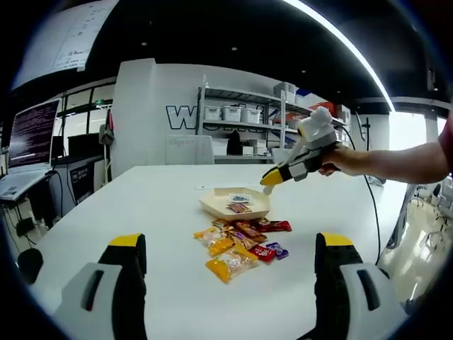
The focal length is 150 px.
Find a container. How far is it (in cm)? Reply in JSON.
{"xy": [230, 112], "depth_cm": 231.8}
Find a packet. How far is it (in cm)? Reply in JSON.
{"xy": [236, 260], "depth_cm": 20.8}
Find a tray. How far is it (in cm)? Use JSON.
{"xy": [258, 207], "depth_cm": 44.7}
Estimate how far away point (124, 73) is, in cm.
185.0
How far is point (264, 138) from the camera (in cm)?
316.6
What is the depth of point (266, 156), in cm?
262.2
